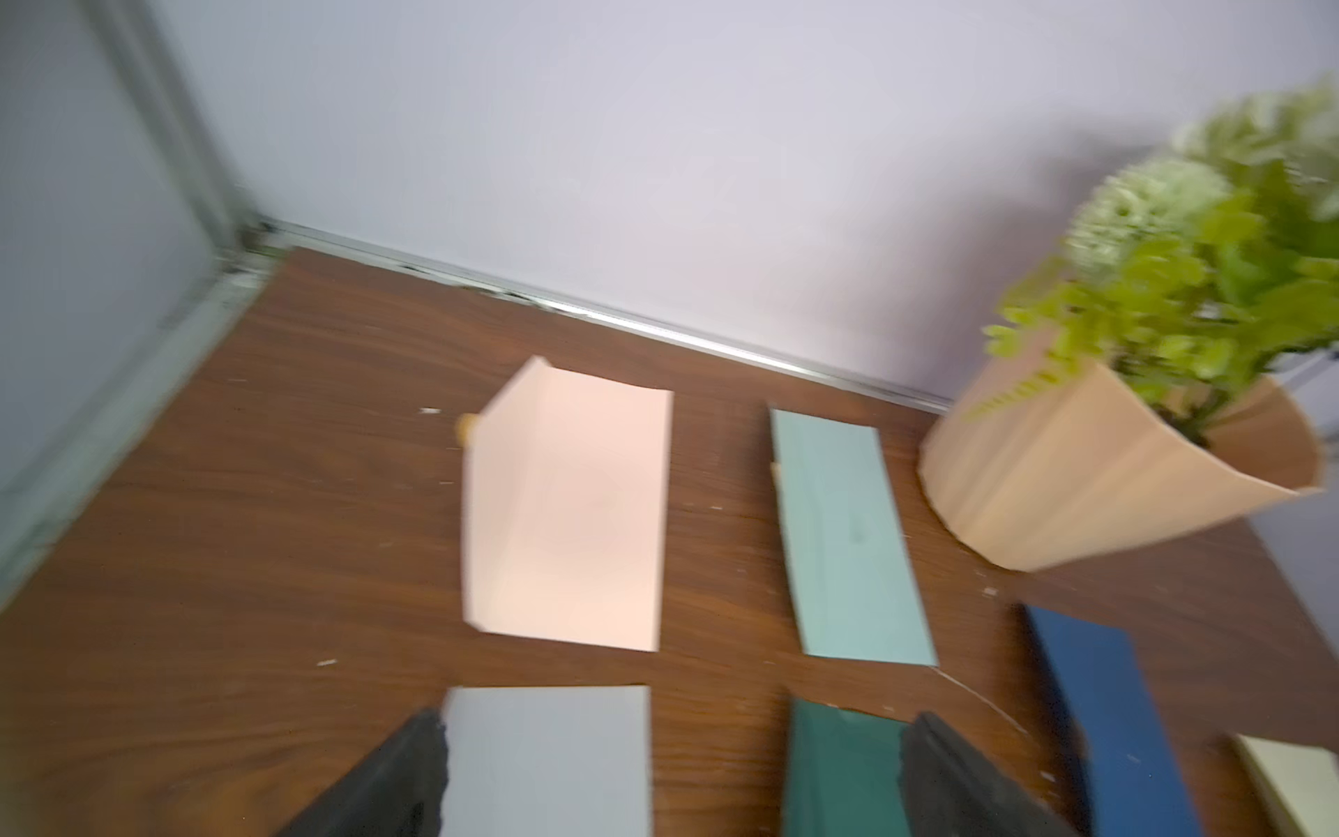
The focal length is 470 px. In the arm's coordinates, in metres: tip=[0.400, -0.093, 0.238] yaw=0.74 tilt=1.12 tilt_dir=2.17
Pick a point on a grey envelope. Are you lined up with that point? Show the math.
Grey envelope: at (546, 761)
Going straight down, the gripper lands at: (558, 783)
Error right in the image ≈ -0.008 m
Error up in the image ≈ 0.010 m
Image right, in the arm's axes = (cos(yaw), sin(yaw)) = (cos(0.74), sin(0.74)) = (0.738, 0.674)
Image up, in the arm's axes = (-sin(yaw), cos(yaw)) = (-0.674, 0.738)
Move = error right * image right + error up * image up = -0.008 * (0.738, 0.674) + 0.010 * (-0.674, 0.738) = (-0.013, 0.002) m
Goal = tip + move = (0.400, -0.093) + (-0.013, 0.002) = (0.387, -0.091) m
Distance to move = sqrt((-0.013)^2 + 0.002^2) = 0.013 m
Lined up (within 0.02 m)? 0.013 < 0.02, so yes
